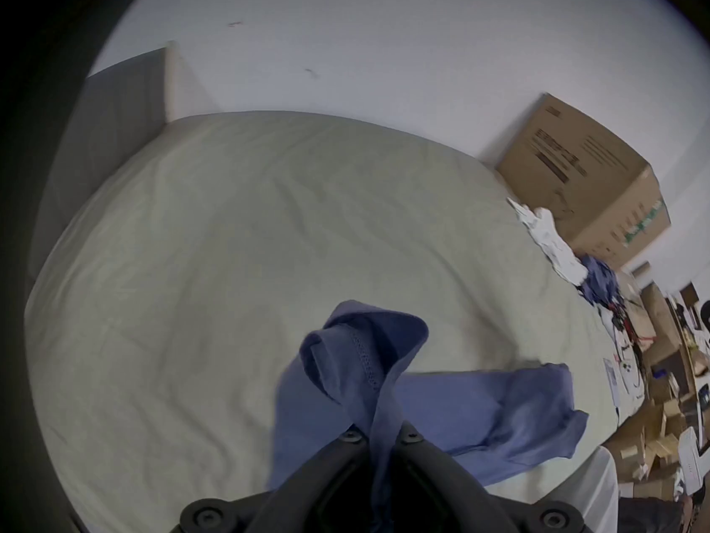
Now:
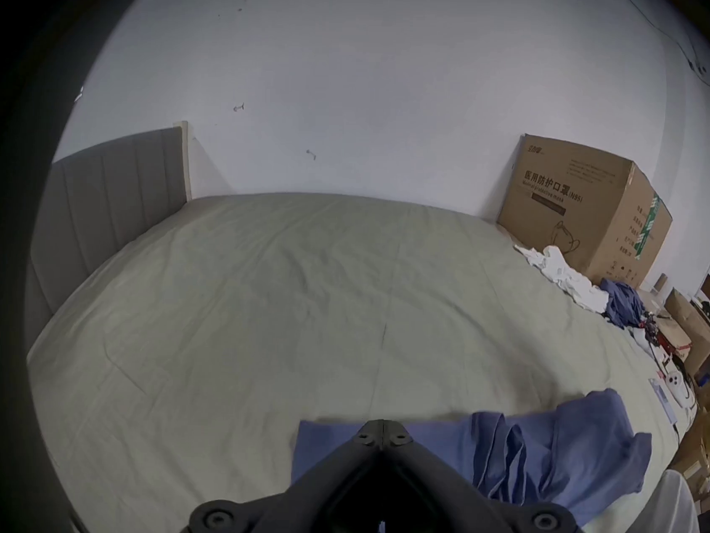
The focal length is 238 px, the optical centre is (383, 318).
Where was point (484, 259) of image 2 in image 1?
[477, 210]
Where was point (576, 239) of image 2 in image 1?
[570, 209]
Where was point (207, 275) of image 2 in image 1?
[198, 212]
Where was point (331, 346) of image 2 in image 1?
[327, 293]
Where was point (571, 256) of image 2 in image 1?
[562, 223]
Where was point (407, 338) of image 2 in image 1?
[396, 288]
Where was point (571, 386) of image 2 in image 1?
[531, 352]
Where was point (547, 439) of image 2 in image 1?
[501, 396]
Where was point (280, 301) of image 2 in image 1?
[277, 243]
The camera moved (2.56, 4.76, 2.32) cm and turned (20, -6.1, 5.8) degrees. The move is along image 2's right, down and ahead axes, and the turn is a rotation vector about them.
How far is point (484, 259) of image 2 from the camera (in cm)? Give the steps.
Same point in image 1: (477, 210)
Lens distortion: too large to triangulate
Depth by eye ~ 60.3 cm
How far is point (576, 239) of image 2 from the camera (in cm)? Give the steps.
Same point in image 1: (570, 209)
Lens distortion: too large to triangulate
Depth by eye ~ 62.0 cm
